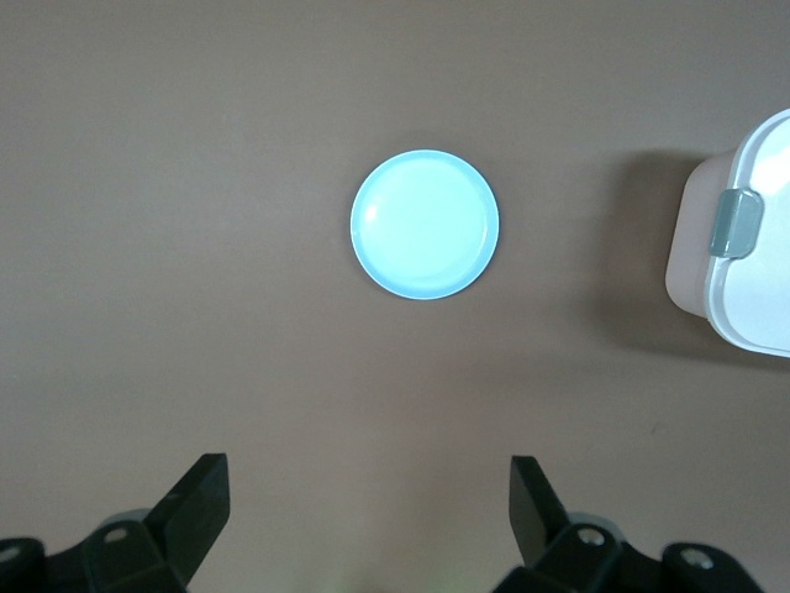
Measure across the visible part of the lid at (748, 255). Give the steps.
Actual span ~ 20.6 cm
Edge pixels: (748, 136), (748, 349)
Apparent span = 349 - 136 = 213 px
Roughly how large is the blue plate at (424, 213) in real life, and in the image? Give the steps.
Actual span ~ 18.6 cm
Edge pixels: (424, 150), (424, 299)
Apparent span = 299 - 150 = 149 px
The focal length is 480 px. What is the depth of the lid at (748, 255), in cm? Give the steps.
Depth = focal length * actual span / apparent span = 480 * 20.6 / 213 = 46.4 cm
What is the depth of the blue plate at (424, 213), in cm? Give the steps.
Depth = focal length * actual span / apparent span = 480 * 18.6 / 149 = 59.9 cm
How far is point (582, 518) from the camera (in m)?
0.661
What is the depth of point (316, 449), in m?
0.661
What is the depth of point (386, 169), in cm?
59.8
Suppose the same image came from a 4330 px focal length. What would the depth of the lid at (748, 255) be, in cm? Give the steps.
Depth = focal length * actual span / apparent span = 4330 * 20.6 / 213 = 418.8 cm
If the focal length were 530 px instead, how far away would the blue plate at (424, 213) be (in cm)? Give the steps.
Depth = focal length * actual span / apparent span = 530 * 18.6 / 149 = 66.2 cm
